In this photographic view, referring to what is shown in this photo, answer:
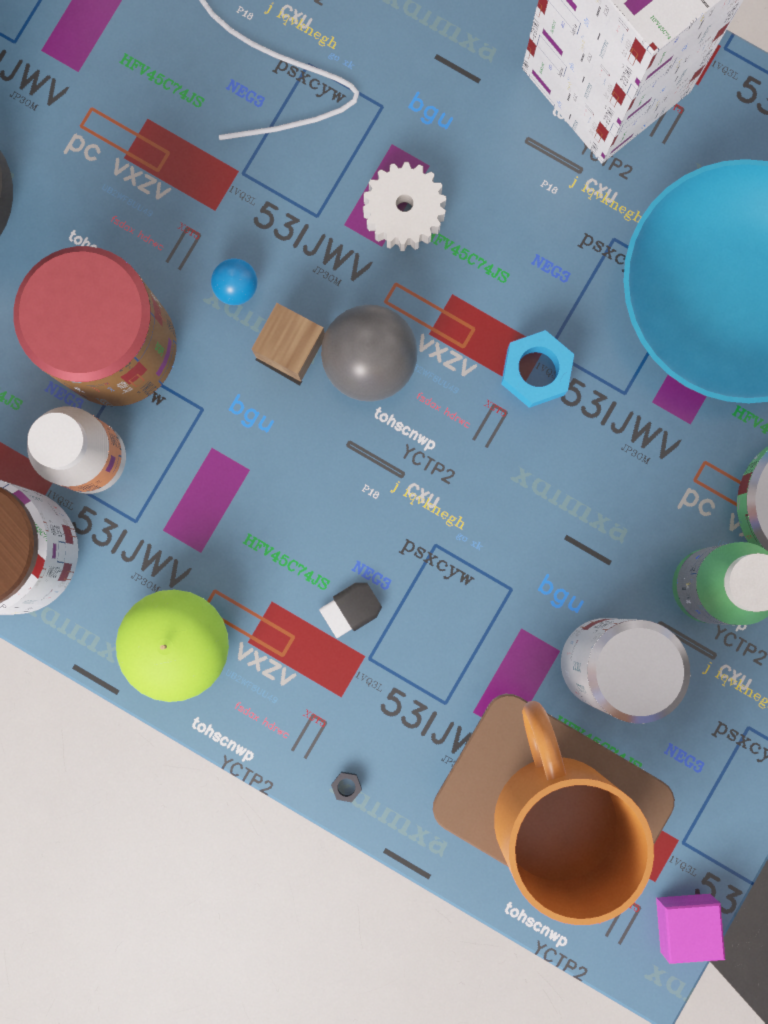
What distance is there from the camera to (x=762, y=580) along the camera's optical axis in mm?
805

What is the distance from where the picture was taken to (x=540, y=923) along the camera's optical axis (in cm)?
91.7

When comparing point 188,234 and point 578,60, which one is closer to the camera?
point 578,60

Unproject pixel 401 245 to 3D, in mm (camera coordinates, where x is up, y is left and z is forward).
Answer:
(160, -10, 928)

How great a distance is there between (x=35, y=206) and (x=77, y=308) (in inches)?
5.79

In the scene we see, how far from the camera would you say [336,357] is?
88.8cm

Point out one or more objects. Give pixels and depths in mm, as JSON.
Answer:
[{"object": "block", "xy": [288, 342], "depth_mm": 907}, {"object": "cube", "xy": [690, 928], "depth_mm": 884}]

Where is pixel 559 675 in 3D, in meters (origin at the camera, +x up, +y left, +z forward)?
(-0.098, -0.105, 0.926)

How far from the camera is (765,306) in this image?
3.066 feet

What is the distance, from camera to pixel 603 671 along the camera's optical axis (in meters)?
0.79

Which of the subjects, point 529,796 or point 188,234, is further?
point 188,234

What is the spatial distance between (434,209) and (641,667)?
31.0cm

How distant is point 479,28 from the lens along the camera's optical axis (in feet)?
3.12

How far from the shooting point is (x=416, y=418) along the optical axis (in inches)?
36.83

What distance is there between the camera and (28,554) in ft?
2.70

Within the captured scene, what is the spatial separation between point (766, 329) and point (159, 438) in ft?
1.22

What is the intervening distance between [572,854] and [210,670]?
0.23m

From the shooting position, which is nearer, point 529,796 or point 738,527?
point 529,796
